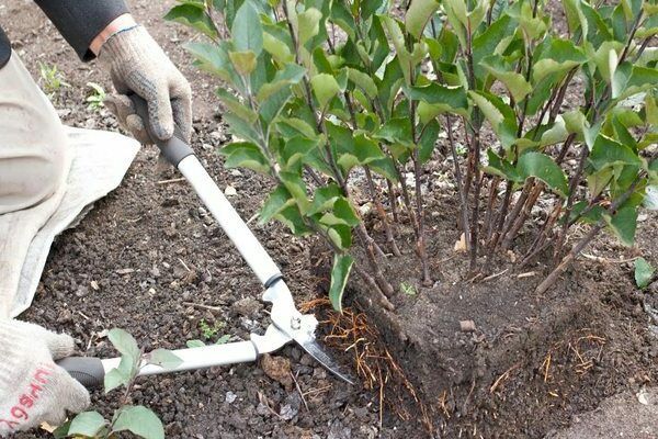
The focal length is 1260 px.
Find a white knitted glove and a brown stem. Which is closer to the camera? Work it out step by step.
White knitted glove: pixel (147, 83), depth ≈ 207.4 cm
Brown stem: pixel (460, 186), depth ≈ 178.0 cm
Compare the depths: 178.0 < 207.4
Closer to the camera: brown stem
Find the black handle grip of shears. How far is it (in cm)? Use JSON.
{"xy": [167, 146], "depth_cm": 201.5}
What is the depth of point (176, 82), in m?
2.12
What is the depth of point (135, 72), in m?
2.09
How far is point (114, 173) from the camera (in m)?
2.32
